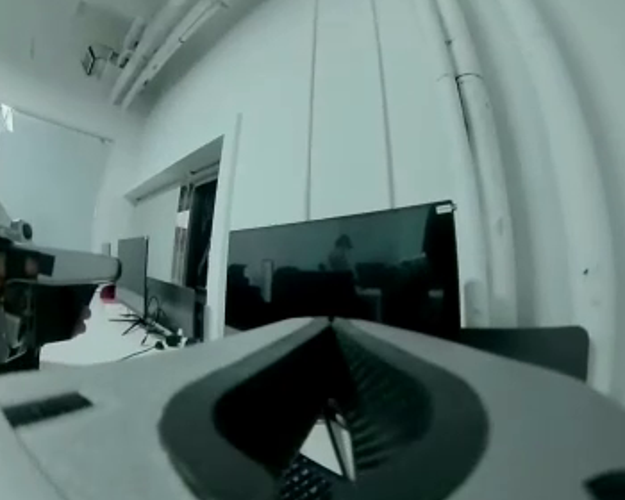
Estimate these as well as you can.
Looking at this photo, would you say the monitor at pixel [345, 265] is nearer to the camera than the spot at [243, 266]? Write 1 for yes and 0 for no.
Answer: 1
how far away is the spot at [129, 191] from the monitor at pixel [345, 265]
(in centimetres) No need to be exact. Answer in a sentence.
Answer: It's about 284 cm.
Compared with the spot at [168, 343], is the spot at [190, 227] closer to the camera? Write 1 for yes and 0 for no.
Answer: 0
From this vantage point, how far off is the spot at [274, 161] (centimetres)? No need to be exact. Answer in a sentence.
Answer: That's 103 cm.
